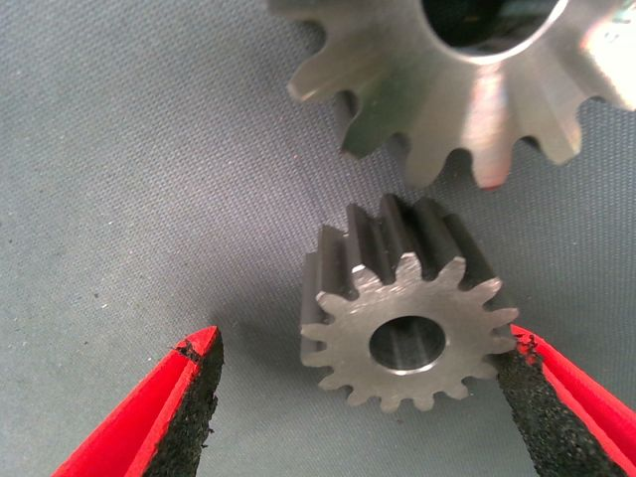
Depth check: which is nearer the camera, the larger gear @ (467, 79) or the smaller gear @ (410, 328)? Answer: The larger gear.
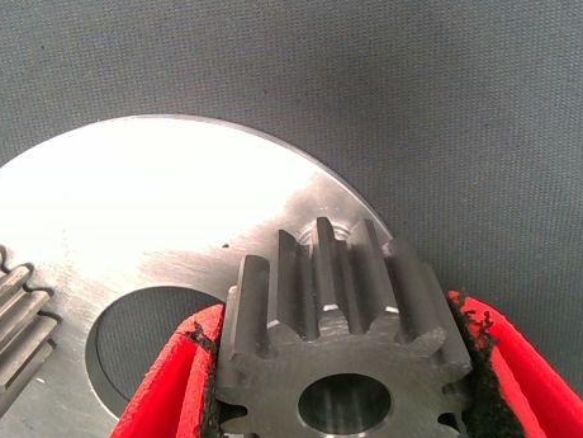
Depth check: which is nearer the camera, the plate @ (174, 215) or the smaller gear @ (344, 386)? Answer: The smaller gear.
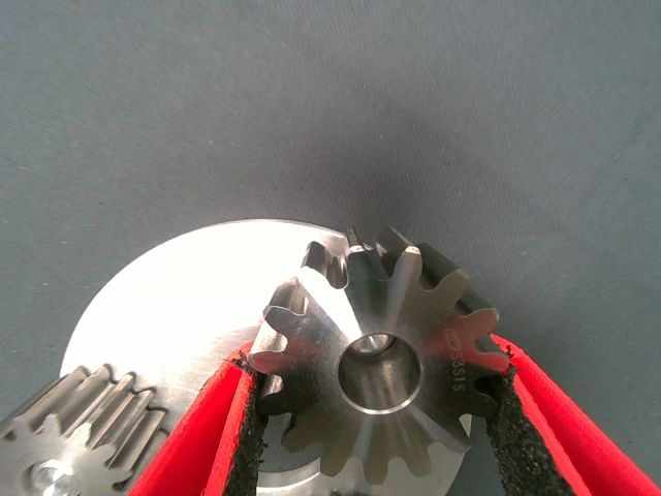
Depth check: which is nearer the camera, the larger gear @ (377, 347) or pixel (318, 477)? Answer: The larger gear @ (377, 347).
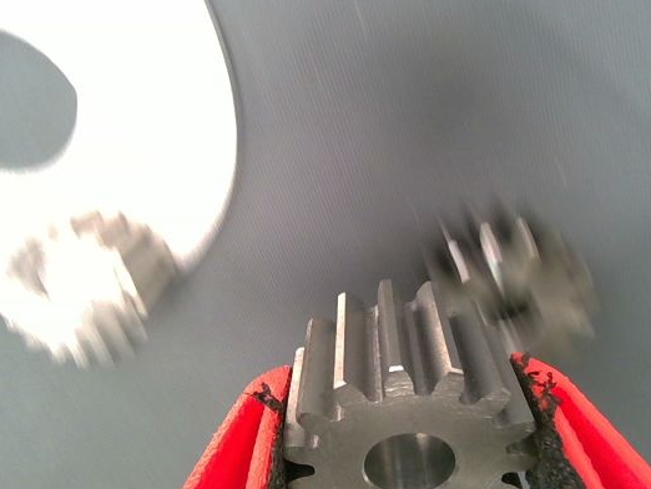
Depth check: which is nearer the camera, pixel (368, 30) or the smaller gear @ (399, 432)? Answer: The smaller gear @ (399, 432).
